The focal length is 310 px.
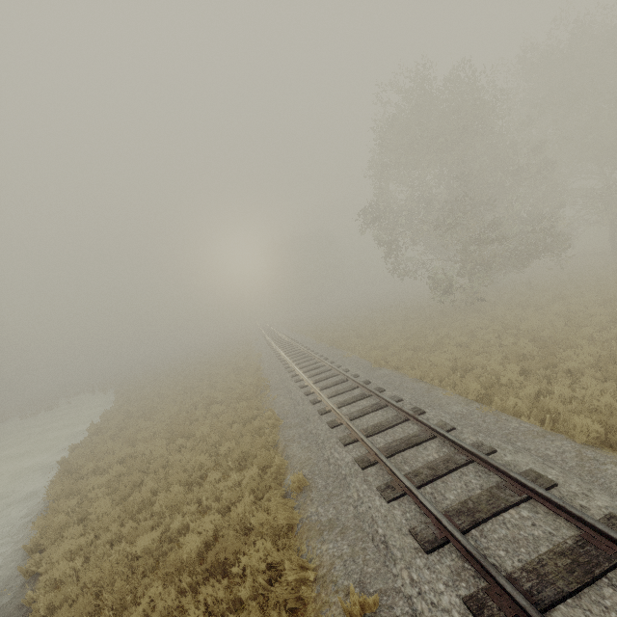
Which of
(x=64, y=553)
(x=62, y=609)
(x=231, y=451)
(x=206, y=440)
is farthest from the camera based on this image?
(x=206, y=440)

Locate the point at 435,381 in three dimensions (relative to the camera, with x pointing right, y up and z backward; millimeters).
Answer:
(4540, -2606, -11047)

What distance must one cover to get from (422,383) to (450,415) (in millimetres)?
3008

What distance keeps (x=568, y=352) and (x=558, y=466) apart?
6.23 meters

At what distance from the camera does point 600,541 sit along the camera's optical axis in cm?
394

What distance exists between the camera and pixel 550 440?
20.8ft

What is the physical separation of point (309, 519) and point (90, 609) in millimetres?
4125

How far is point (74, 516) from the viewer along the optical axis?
362 inches

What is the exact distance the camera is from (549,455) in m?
5.92

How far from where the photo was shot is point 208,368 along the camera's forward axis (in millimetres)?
29266

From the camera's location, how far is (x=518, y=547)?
4.23 meters

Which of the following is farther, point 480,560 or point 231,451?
point 231,451

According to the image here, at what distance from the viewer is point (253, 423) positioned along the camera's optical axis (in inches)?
466

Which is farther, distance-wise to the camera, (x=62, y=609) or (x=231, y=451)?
(x=231, y=451)

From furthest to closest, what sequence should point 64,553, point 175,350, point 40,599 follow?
point 175,350, point 64,553, point 40,599

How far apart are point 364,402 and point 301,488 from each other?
13.4ft

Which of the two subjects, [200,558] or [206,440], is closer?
[200,558]

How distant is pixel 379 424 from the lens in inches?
338

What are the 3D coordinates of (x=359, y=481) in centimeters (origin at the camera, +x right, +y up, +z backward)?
(108, -369, -658)

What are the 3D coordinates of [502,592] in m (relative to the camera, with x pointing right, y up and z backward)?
(2.32, -3.38, -3.68)

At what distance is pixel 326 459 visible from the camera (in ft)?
26.3

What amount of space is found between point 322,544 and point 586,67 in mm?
34129
